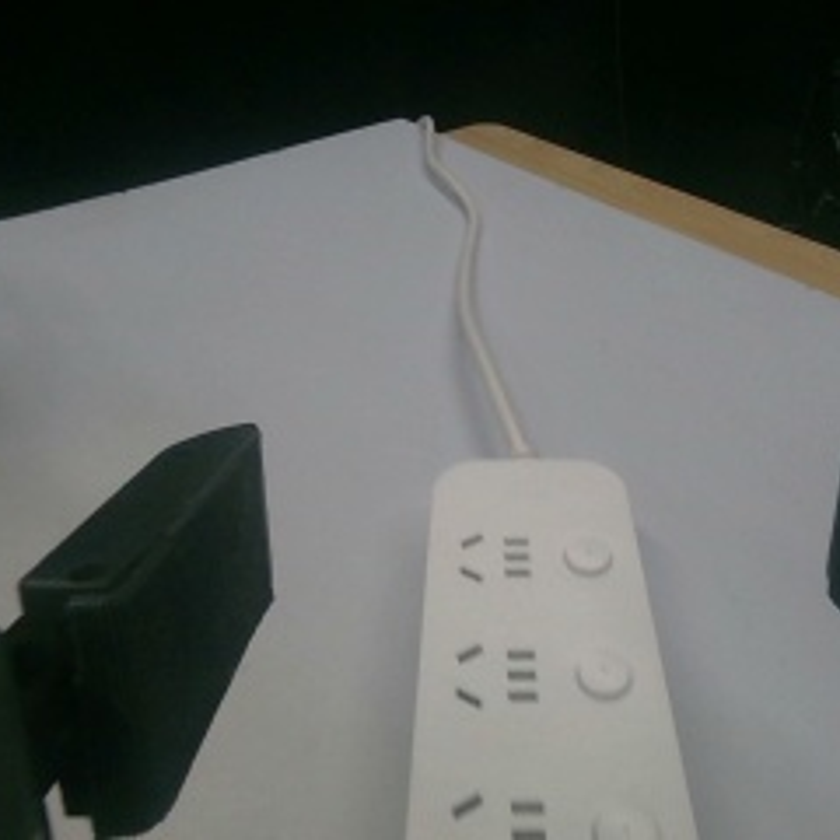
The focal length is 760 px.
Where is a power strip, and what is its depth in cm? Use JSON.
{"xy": [544, 736], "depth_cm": 19.0}
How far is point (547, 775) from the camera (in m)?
0.18
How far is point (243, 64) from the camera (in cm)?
60.5
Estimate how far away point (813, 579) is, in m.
0.27
